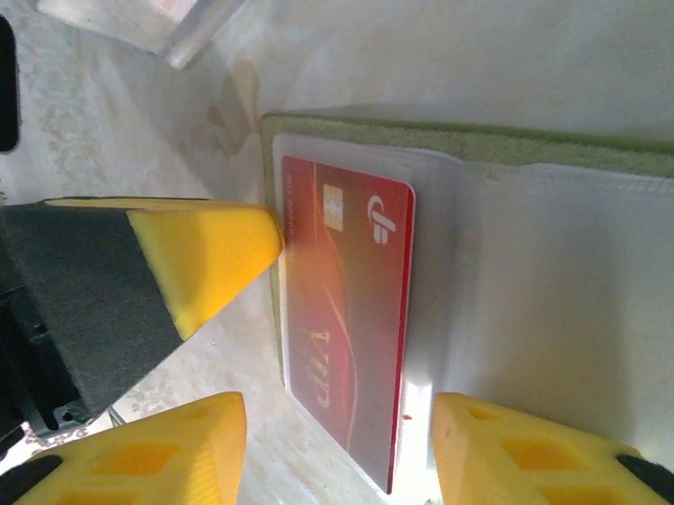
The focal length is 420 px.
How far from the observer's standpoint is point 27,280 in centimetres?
9.9

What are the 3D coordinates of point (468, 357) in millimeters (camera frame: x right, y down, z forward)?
(28, 21, 88)

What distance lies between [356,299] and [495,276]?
3.8 cm

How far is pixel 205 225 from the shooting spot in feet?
0.354

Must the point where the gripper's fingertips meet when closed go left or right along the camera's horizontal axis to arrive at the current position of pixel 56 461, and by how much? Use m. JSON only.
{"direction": "left", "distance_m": 0.043}

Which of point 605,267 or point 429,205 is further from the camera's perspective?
point 429,205

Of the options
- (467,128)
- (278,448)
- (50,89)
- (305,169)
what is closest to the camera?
(467,128)

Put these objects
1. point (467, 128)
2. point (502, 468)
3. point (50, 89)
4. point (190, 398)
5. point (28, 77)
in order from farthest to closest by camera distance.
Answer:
point (28, 77), point (50, 89), point (190, 398), point (467, 128), point (502, 468)

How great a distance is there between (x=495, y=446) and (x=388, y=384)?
0.040 metres

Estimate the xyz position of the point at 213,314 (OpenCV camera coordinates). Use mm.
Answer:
(-33, 15, 109)

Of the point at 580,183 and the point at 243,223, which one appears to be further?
the point at 243,223

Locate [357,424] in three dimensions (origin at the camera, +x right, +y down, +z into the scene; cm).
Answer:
(0.6, 4.9, 12.0)

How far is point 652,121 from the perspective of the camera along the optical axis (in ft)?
0.204

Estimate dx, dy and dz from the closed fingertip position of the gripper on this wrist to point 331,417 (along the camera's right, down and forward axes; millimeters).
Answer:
(-3, 15, 37)

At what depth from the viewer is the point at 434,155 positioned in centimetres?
8.2

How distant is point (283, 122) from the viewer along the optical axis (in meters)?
0.123

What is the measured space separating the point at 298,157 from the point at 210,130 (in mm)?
69

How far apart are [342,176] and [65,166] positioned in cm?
38.8

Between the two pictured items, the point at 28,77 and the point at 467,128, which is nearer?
the point at 467,128

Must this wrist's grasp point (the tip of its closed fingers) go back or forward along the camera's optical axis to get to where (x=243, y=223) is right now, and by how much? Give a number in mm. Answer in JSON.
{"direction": "forward", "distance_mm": 22}

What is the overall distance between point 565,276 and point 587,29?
1.55 inches

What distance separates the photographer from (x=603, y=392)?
0.070 m

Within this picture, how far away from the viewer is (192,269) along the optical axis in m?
0.105

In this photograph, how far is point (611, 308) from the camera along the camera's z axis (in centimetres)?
6.5

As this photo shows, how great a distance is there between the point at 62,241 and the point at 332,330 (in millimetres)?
72

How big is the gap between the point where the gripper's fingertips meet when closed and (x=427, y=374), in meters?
0.022

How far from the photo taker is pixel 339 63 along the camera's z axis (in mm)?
105
